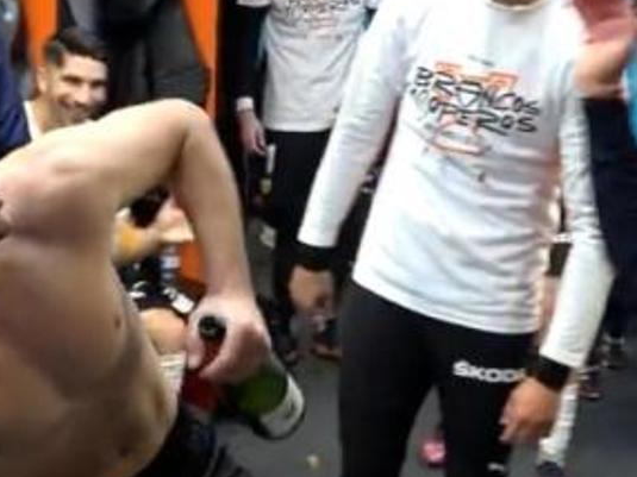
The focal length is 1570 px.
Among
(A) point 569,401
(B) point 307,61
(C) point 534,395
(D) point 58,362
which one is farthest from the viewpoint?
(B) point 307,61

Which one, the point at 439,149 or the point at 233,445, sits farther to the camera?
the point at 233,445

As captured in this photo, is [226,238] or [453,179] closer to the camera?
[226,238]

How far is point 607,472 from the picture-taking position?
440cm

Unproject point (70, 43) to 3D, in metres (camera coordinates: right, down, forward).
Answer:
(-0.64, -0.50, 4.06)

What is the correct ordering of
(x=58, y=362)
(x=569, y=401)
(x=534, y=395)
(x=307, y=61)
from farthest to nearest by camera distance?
(x=307, y=61) > (x=569, y=401) > (x=534, y=395) > (x=58, y=362)

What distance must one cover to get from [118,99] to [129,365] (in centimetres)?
316

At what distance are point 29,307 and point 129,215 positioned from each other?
2.34ft

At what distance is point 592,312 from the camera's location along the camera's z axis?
269 centimetres

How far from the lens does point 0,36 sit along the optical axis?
3.56 metres

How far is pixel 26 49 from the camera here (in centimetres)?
477

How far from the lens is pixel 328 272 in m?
3.00

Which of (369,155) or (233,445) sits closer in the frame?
(369,155)

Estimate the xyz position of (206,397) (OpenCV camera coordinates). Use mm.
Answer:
(-306, 437, 4321)

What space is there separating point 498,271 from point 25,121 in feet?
4.18

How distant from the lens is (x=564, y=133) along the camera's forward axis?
8.95 feet

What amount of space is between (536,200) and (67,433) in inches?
40.7

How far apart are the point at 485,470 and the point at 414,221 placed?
0.47 meters

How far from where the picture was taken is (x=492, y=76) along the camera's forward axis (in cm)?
274

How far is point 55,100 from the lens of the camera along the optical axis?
410cm

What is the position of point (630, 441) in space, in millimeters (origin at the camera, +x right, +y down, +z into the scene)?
(932, 608, 4677)

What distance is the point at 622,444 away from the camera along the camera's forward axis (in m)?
4.65

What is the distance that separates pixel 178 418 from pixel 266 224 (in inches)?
142
